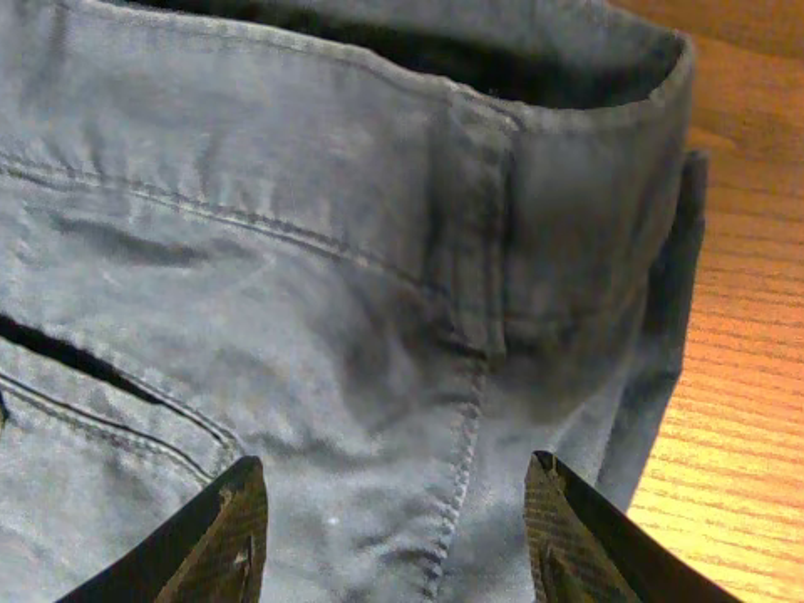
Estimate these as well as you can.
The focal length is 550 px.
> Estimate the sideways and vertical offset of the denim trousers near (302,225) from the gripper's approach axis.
Move the gripper 22 millimeters left and 32 millimeters up.
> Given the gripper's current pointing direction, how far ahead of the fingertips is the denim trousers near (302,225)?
58 millimeters from the fingertips.
